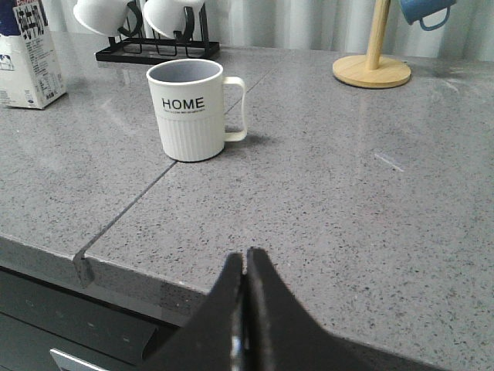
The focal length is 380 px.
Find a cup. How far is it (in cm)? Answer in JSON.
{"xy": [186, 86], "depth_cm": 38.5}
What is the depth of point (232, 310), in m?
0.080
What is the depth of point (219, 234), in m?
0.339
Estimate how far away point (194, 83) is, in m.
0.385
